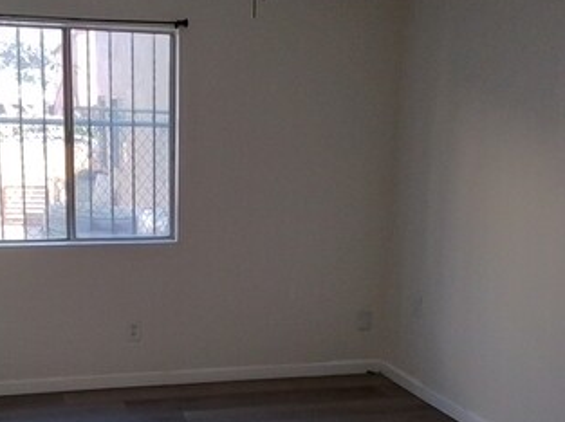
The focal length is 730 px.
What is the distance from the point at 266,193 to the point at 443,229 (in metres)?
0.98

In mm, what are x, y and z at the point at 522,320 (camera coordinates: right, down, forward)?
(1060, 494, 3348)

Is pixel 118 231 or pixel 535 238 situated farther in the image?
pixel 118 231

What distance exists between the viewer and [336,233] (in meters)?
4.31

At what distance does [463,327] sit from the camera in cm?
376

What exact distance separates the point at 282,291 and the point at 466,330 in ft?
3.47

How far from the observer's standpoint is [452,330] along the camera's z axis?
12.6 ft

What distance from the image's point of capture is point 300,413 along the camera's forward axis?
3.74m

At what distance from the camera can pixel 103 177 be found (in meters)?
3.90

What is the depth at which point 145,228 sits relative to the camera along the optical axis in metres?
4.02

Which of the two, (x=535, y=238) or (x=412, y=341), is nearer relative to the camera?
(x=535, y=238)

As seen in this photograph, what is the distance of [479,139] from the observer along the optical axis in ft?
11.9

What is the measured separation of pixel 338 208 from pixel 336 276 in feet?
1.34

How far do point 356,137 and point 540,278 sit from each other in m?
1.43

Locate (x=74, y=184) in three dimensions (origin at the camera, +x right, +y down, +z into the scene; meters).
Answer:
(-1.12, -0.14, 3.84)

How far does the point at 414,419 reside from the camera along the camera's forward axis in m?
3.77

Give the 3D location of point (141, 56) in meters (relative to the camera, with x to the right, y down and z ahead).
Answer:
(-0.76, -0.83, 3.91)

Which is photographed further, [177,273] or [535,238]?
[177,273]

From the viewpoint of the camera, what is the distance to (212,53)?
396 cm

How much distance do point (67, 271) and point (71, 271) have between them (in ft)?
0.06

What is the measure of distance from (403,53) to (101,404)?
8.46ft
